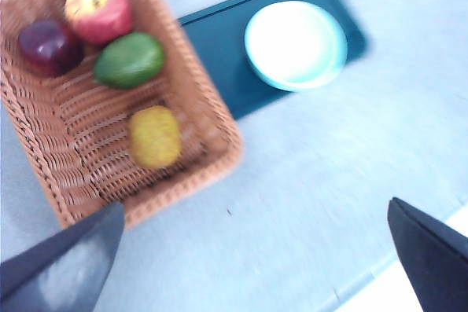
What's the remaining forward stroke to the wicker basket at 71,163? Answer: It's 9.7 in.
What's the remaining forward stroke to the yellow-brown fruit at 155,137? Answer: It's 9.8 in.
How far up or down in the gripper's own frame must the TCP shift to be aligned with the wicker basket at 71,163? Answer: Move 4.2 in down.
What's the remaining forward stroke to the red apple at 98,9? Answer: It's 12.1 in.
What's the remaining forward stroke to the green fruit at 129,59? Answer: It's 11.7 in.
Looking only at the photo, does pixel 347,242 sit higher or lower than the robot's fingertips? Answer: In the photo, pixel 347,242 appears lower than the robot's fingertips.
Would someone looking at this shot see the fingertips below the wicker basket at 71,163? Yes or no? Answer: Yes.
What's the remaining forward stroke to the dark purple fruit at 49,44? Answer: It's 11.2 in.
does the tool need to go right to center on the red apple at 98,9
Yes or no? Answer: No.
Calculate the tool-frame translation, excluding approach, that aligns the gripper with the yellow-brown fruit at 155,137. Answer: Move 4.4 in left and 3.1 in down.
